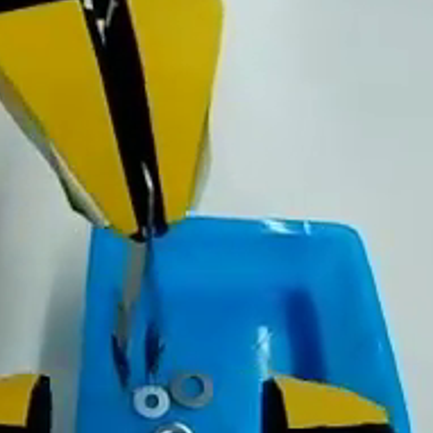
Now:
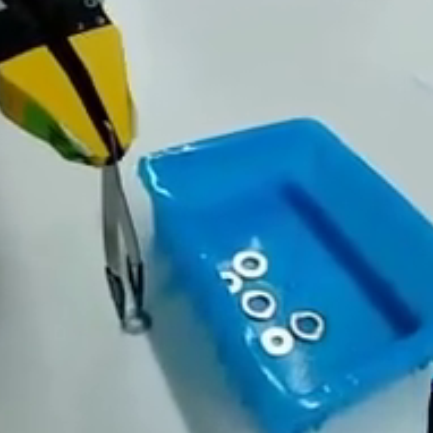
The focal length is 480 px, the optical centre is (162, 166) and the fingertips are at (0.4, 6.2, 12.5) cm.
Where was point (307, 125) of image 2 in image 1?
[341, 234]
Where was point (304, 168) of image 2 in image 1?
[319, 283]
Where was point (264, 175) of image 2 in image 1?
[269, 276]
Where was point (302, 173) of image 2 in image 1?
[316, 287]
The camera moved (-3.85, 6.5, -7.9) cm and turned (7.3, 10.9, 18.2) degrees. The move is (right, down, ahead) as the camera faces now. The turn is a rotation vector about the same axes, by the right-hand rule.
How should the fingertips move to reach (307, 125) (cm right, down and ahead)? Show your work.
Match in image 1: (341, 234)
Lens distortion: large, but it mostly cancels out here
Without the rotation = (341, 234) rotated by (-7.3, -10.9, -18.2) degrees = (267, 248)
Disparity in y = 248 − 125 = 123 px
Pixels from centre = 248 − 166 = 82 px
Depth = (focal length × move down − pixels from centre × move ahead) ÷ disparity = (480 × 6.5 − 82 × (-7.9)) ÷ 123 = (3120 − (-647.8)) ÷ 123 = 3767.8 ÷ 123 = 30.6 cm
Right of the camera ≈ 9.6 cm
Down from the camera ≈ -2.7 cm
From the fingertips = (right, down, depth) − fingertips = (9.6, -2.7, 30.6) − (0.4, 6.2, 12.5) = (9.2, -8.9, 18.1) cm
If I closed now, would that point be between the fingertips? no
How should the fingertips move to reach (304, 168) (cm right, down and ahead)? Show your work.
Match in image 1: (319, 283)
Lens distortion: large, but it mostly cancels out here
Without the rotation = (319, 283) rotated by (-7.3, -10.9, -18.2) degrees = (265, 301)
Disparity in y = 301 − 168 = 133 px
Pixels from centre = 301 − 166 = 135 px
Depth = (focal length × move down − pixels from centre × move ahead) ÷ disparity = (480 × 6.5 − 135 × (-7.9)) ÷ 133 = (3120 − (-1066.5)) ÷ 133 = 4186.5 ÷ 133 = 31.5 cm
Right of the camera ≈ 9.7 cm
Down from the camera ≈ 0.2 cm
From the fingertips = (right, down, depth) − fingertips = (9.7, 0.2, 31.5) − (0.4, 6.2, 12.5) = (9.3, -6.0, 19.0) cm
If I closed now, would that point be between the fingertips? no
